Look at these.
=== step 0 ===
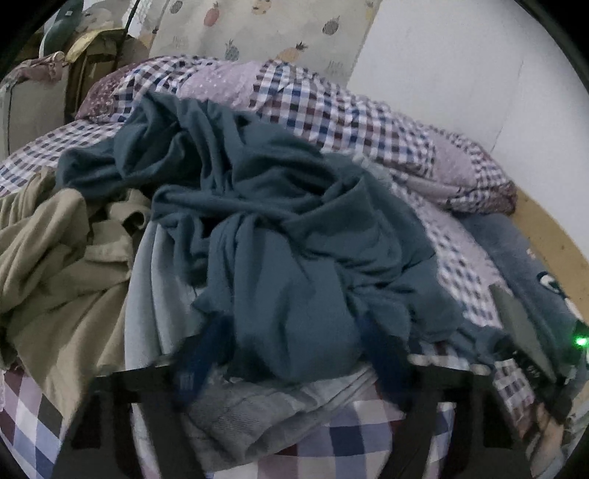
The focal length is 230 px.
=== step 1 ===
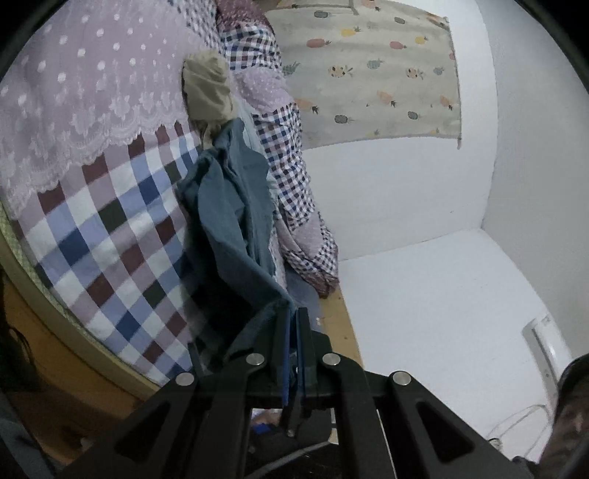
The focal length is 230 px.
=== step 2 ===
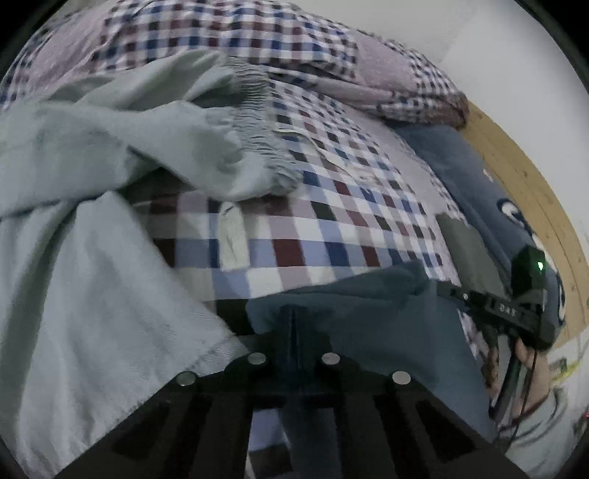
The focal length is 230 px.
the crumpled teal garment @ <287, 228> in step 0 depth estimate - 0.17 m
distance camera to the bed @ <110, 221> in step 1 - 0.15 m
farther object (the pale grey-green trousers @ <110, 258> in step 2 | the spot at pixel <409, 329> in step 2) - the spot at pixel <409, 329> in step 2
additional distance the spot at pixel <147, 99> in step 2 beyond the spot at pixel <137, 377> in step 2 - 0.08 m
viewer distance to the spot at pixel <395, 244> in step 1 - 2.07 m
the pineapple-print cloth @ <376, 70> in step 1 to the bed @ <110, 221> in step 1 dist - 1.73 m
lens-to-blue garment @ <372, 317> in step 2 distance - 0.17 m
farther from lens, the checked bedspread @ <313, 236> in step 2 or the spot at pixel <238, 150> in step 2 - the checked bedspread @ <313, 236> in step 2
